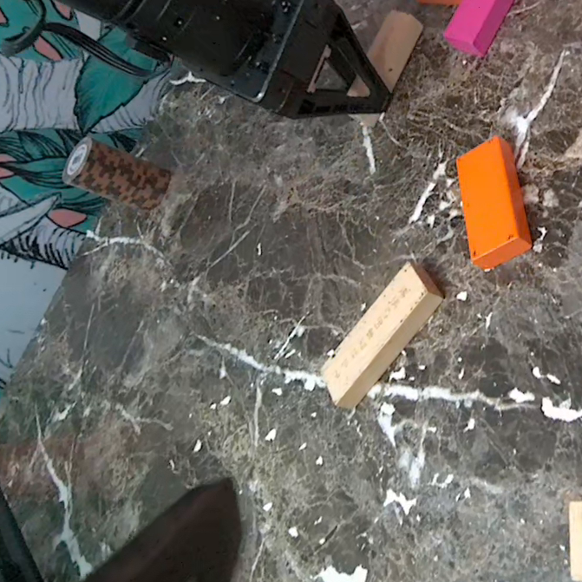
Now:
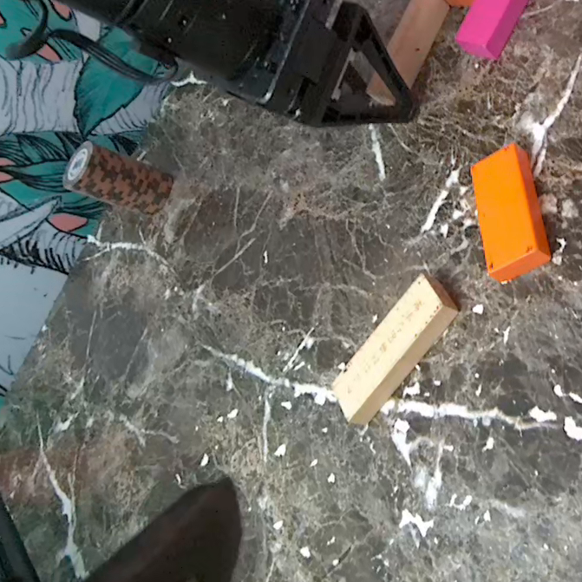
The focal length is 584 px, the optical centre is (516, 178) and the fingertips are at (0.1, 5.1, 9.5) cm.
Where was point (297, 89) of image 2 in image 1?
[289, 88]
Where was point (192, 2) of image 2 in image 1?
[188, 3]
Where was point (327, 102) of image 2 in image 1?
[304, 95]
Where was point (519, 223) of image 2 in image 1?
[501, 213]
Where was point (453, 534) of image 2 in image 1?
[434, 511]
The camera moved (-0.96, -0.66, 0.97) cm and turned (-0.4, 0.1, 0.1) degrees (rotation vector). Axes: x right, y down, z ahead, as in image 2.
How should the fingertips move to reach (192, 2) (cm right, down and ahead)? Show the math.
Match in image 1: (188, 3)
Lens distortion: small
Corrected for the turn = (188, 3) rotated by (0.4, -0.1, -0.1) degrees = (186, -1)
Disparity in x = 186 - 192 = -6 px, too small to triangulate
Depth by eye: about 27.0 cm
Right of the camera: about -15.0 cm
Down from the camera: about -7.7 cm
Offset = (right, down, depth) - fingertips = (-15.0, -7.7, 27.0) - (0.1, 5.1, 9.5) = (-15.1, -12.8, 17.5) cm
If I closed now, would that point be between the fingertips? no
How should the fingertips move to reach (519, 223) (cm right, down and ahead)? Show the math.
Match in image 1: (501, 213)
Lens distortion: small
Corrected for the turn = (501, 213) rotated by (0.4, -0.1, -0.1) degrees = (500, 209)
Disparity in x = 500 - 519 = -19 px
Pixels from centre = 500 - 516 = -16 px
Depth = (focal length * move right - pixels from centre * move ahead) / disparity = (584 * (-0.96) - (-16) * 0.97) / (-19) = (-560.64 - (-15.52)) / (-19) = -545.12 / (-19) = 28.7 cm
Right of the camera: about 0.1 cm
Down from the camera: about 2.0 cm
Offset = (right, down, depth) - fingertips = (0.1, 2.0, 28.7) - (0.1, 5.1, 9.5) = (0.0, -3.1, 19.2) cm
If I closed now, would that point be between the fingertips? no
